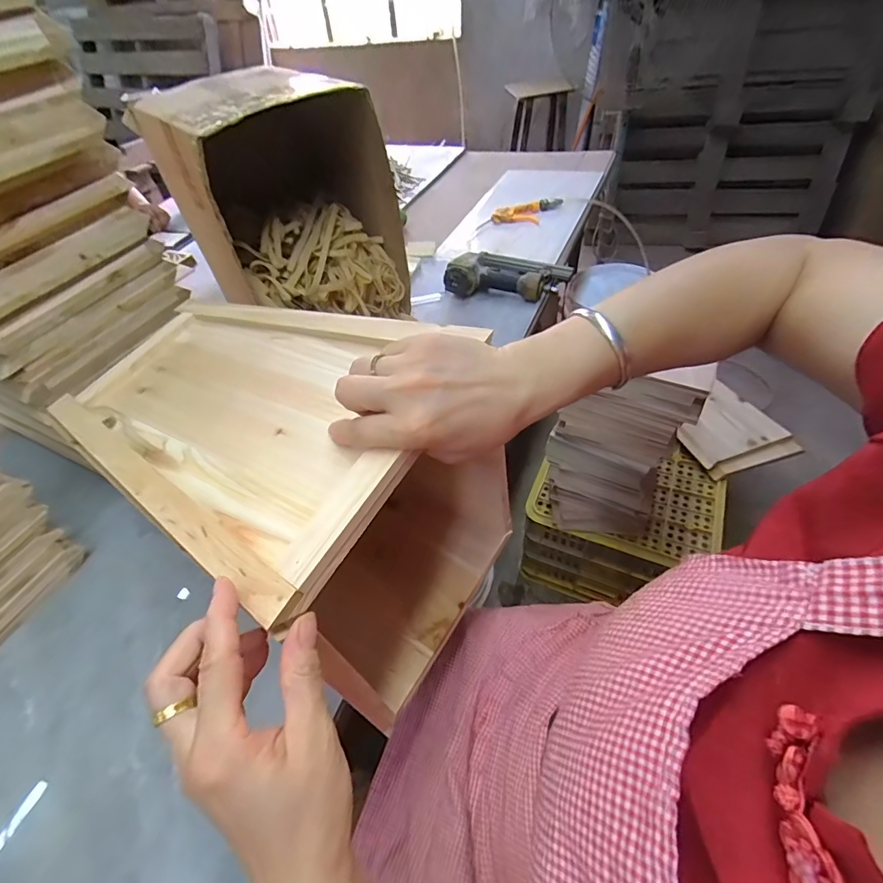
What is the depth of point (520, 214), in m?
1.155
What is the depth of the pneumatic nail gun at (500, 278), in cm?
92.9
